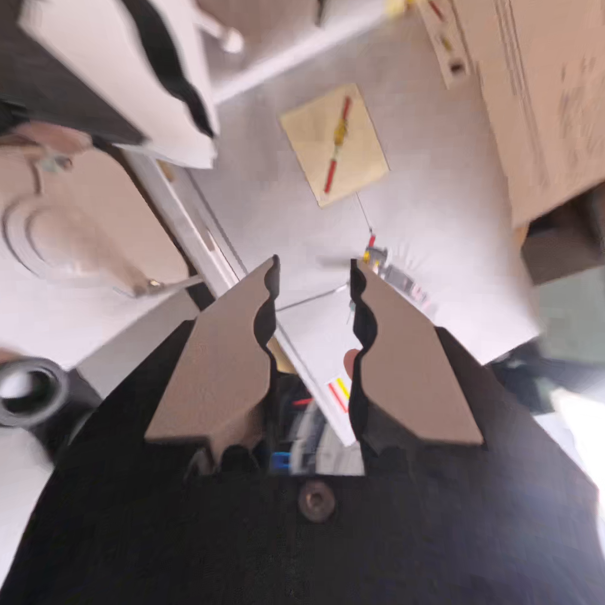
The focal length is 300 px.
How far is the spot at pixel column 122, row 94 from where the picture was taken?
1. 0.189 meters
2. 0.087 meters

2

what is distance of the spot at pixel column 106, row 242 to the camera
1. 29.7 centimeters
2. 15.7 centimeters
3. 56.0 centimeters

1

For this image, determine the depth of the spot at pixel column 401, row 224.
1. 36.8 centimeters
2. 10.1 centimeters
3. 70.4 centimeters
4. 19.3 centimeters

4

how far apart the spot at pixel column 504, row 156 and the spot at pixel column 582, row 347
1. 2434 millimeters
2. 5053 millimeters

2

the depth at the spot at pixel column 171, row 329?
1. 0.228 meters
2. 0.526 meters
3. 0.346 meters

3

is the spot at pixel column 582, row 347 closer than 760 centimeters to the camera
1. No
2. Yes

2

